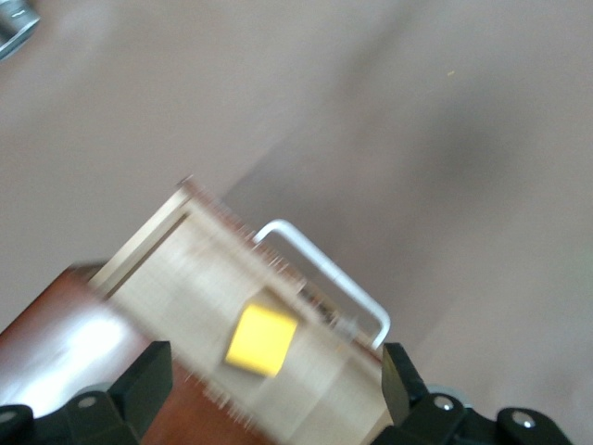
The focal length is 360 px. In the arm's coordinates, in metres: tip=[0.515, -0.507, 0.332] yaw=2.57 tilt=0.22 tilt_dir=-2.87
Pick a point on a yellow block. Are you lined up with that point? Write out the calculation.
Yellow block: pixel (264, 333)
Going straight down, the gripper lands at: (262, 308)
Error right in the picture ~ 0.001 m
Error up in the picture ~ -0.022 m
Picture right, in the arm's axes = (cos(yaw), sin(yaw)) = (cos(2.57), sin(2.57)) = (-0.841, 0.541)
Picture up, in the arm's axes = (-sin(yaw), cos(yaw)) = (-0.541, -0.841)
Move = error right * picture right + error up * picture up = 0.001 * (-0.841, 0.541) + (-0.022) * (-0.541, -0.841) = (0.011, 0.019) m
Goal = tip + move = (0.515, -0.507) + (0.011, 0.019) = (0.526, -0.488) m
Distance to move = sqrt(0.011**2 + 0.019**2) = 0.022 m
Lined up (within 0.02 m)? 0.022 >= 0.02, so no
